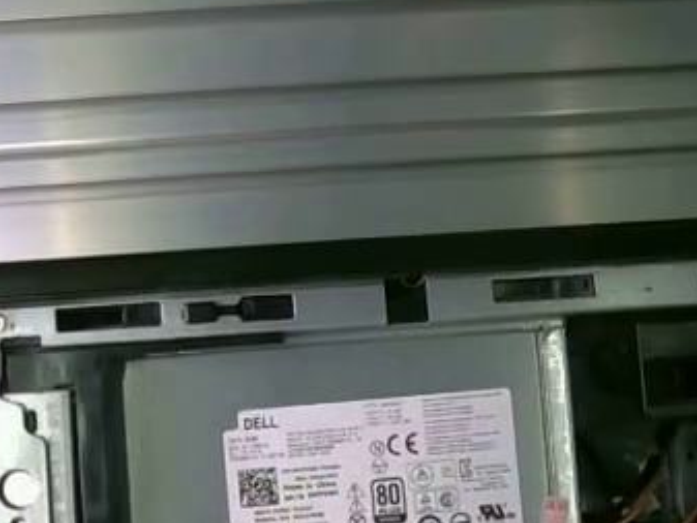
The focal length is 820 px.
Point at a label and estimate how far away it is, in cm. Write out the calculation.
Pixel: (387, 478)
Opposite edges: (229, 493), (515, 468)
Size in pixels = √((515 - 229)² + (493 - 468)²) = 287 px
Actual size ≈ 7.6 cm
Depth = focal length × actual size / size in pixels = 820 × 7.6 / 287 = 21.7 cm
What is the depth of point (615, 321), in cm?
22.0
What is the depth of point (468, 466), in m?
0.22
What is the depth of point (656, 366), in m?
0.22
